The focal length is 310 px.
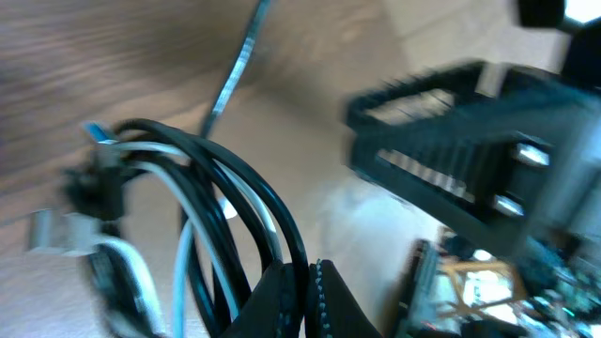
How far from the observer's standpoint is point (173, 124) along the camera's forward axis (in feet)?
0.92

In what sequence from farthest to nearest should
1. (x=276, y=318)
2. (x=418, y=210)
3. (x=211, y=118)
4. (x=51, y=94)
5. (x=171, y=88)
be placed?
1. (x=418, y=210)
2. (x=211, y=118)
3. (x=171, y=88)
4. (x=51, y=94)
5. (x=276, y=318)

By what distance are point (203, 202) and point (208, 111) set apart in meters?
0.24

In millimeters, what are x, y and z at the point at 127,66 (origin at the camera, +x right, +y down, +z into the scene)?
(-151, -89, 261)

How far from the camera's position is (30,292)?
7.44 inches

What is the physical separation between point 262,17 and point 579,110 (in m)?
0.39

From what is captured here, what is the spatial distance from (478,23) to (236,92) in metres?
0.60

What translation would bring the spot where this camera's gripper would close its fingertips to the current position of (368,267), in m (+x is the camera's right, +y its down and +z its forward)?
(0.099, 0.112, 0.359)

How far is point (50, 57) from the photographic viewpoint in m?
0.22

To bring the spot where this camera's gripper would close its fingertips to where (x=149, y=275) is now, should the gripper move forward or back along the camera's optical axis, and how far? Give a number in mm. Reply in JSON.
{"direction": "forward", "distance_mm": 144}

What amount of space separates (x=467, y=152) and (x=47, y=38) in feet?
0.94

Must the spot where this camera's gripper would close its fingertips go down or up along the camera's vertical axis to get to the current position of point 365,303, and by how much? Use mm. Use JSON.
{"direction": "down", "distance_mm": 157}

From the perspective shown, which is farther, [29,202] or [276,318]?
[29,202]

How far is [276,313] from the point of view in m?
0.06

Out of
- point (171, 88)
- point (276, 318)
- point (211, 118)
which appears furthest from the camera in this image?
point (211, 118)

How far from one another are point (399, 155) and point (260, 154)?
0.25 metres

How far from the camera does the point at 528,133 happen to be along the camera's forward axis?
0.09 m

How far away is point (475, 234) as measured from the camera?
0.11 metres

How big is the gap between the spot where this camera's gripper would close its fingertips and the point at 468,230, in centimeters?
6.7

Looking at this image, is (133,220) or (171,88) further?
(171,88)

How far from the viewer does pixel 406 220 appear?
57.5 centimetres

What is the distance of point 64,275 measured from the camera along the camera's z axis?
202 millimetres

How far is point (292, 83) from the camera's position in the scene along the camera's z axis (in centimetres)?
41.7

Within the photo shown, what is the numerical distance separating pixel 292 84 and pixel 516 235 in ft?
1.15

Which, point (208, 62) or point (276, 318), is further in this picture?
point (208, 62)

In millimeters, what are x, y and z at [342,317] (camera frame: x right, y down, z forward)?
(8, 30, 61)

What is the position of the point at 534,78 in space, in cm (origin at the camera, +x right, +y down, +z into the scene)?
(9.5, -3.7, 12.4)
